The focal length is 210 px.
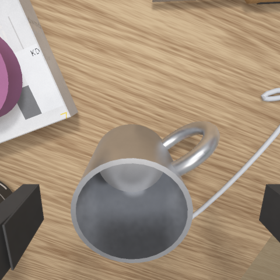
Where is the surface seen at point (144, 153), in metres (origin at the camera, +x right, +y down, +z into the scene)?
(0.002, 0.008, 0.120)

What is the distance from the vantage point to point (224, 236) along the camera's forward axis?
230mm

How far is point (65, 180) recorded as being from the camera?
0.204m

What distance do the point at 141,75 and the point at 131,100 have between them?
2.3cm

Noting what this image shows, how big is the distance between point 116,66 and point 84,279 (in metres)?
0.241

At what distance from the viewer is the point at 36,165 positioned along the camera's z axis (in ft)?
0.651

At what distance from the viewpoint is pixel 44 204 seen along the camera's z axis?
0.693 feet

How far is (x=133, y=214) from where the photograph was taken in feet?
0.565

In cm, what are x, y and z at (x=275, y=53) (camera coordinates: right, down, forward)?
(11.0, -7.1, 17.8)

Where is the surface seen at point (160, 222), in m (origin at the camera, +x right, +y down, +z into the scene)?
(0.014, 0.060, 0.152)

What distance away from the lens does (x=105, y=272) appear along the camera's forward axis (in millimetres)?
240

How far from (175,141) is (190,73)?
0.060m

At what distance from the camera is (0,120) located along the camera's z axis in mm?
159

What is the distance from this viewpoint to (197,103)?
18.7 centimetres

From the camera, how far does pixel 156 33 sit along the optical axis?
170 millimetres

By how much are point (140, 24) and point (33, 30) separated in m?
0.082
